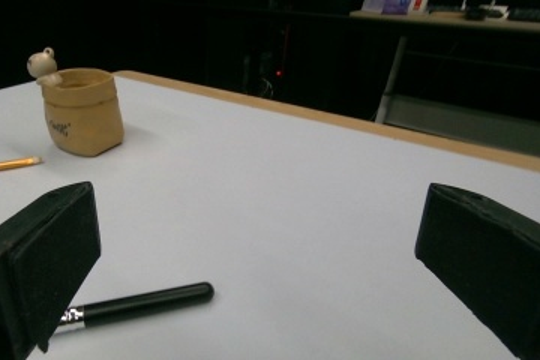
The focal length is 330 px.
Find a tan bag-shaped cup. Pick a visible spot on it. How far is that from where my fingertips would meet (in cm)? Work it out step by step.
Where the fingertips would meet: at (253, 198), depth ≈ 11.2 cm
Tan bag-shaped cup: at (83, 116), depth ≈ 33.0 cm
Ahead = object depth - fingertip depth = 33.0 - 11.2 = 21.8 cm
Right of the fingertips ≈ -15.5 cm
Down from the fingertips ≈ -7.1 cm
Distance = sqrt(ahead^2 + right^2 + down^2) = sqrt(21.8^2 + (-15.5)^2 + (-7.1)^2) = 27.7 cm
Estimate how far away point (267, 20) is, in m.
1.16
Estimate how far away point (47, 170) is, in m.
0.33
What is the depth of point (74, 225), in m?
0.07
